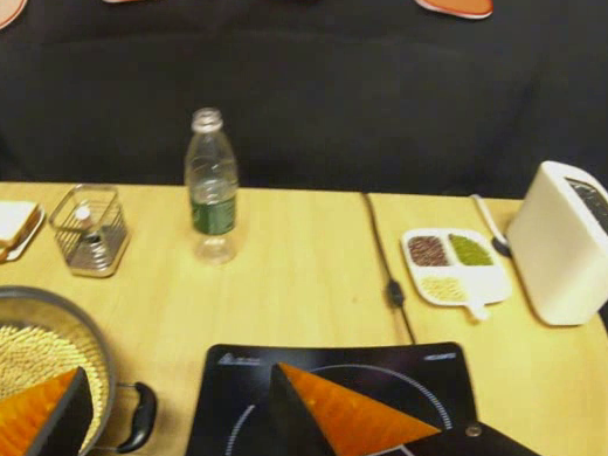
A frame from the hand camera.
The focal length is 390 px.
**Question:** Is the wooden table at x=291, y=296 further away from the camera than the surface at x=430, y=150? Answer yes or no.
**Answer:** No

